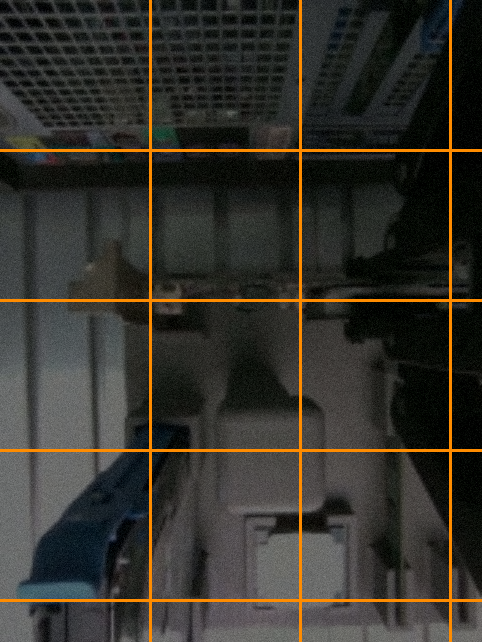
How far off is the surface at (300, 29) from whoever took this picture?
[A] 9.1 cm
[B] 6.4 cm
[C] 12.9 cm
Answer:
C
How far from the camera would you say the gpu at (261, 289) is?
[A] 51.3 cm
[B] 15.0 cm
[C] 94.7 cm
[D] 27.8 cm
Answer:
B
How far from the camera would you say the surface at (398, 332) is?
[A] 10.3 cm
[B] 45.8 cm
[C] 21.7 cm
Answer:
A
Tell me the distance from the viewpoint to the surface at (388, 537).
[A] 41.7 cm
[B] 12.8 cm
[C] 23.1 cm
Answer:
C
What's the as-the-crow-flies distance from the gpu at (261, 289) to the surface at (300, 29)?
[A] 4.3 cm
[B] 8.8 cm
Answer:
B
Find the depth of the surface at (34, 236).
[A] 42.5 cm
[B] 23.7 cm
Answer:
B
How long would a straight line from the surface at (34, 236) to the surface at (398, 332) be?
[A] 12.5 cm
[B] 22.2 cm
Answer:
B
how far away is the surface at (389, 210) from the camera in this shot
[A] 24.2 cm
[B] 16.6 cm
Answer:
A
